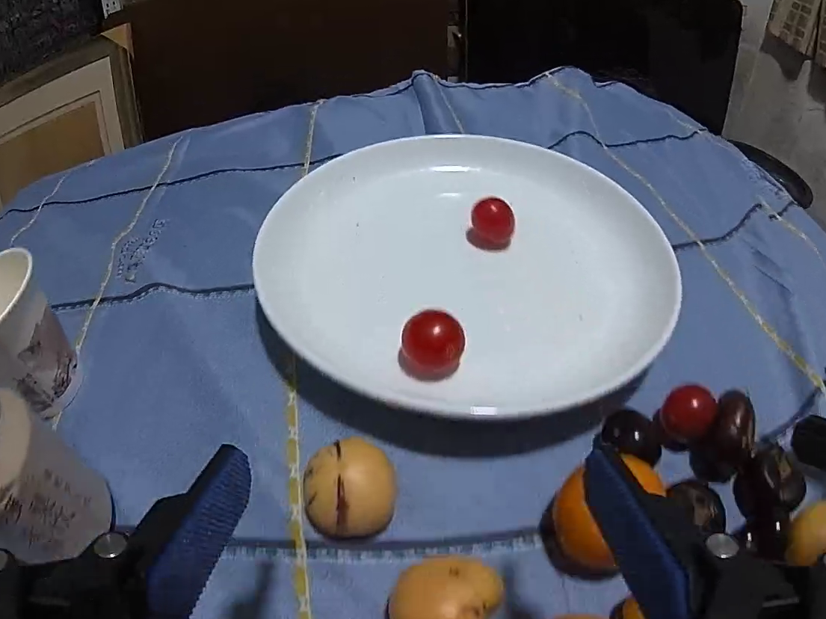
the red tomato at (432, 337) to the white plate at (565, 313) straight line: 3.7 inches
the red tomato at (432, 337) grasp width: 1.2 inches
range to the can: 5.0 inches
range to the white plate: 10.2 inches
